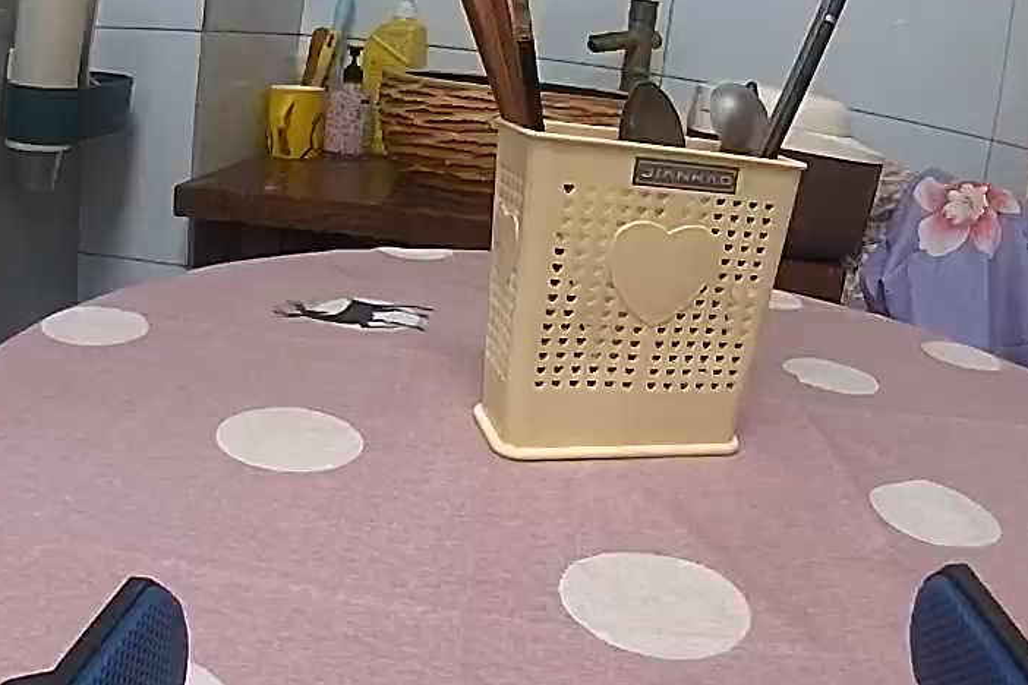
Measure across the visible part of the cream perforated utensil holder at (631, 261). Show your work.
Actual size ≈ 13.5 cm
Edges: (491, 287), (766, 309)
Size in pixels = √((766 − 491)² + (309 − 287)²) = 276 px
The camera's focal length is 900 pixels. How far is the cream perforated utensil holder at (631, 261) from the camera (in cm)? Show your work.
Distance = focal length × actual size / size in pixels = 900 × 13.5 / 276 = 44.0 cm
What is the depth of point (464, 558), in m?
0.334
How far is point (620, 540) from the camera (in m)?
0.361
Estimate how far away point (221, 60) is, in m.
1.064
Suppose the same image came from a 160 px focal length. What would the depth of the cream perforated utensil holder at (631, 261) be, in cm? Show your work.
Distance = focal length × actual size / size in pixels = 160 × 13.5 / 276 = 7.8 cm
